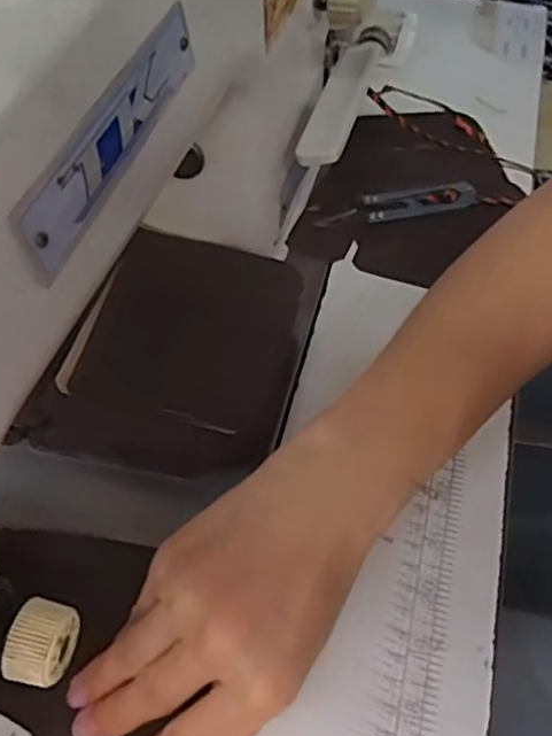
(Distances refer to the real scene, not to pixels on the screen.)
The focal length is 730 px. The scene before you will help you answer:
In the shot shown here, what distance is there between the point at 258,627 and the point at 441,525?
0.125 metres

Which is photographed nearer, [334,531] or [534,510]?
[334,531]

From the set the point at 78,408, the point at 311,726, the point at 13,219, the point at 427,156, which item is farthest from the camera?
the point at 427,156

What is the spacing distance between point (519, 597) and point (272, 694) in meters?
1.023

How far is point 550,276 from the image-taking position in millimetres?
327

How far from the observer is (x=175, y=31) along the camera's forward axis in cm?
22.6

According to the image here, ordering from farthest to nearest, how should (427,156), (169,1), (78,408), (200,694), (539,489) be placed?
(539,489) > (427,156) > (78,408) > (200,694) > (169,1)

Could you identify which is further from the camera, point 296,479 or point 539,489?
point 539,489

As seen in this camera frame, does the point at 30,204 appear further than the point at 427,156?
No

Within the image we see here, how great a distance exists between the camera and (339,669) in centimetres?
29.8

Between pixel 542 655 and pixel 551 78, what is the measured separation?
505 mm

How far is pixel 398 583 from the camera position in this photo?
0.318 m

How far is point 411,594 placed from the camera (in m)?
0.316

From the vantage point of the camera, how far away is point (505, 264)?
1.118ft

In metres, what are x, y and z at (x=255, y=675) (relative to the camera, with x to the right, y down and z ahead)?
(-0.006, 0.099, 0.236)

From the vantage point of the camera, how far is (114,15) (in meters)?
0.195

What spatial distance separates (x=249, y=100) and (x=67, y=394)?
159mm

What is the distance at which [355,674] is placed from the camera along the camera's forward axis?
11.68 inches

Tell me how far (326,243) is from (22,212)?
28.1 cm

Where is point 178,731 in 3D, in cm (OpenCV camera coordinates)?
(-3.3, 12.5, 25.3)

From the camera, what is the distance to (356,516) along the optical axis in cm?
26.9

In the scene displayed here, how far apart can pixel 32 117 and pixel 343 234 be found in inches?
11.19

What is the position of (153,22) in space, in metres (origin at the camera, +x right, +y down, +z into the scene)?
(-0.036, -0.100, 0.214)
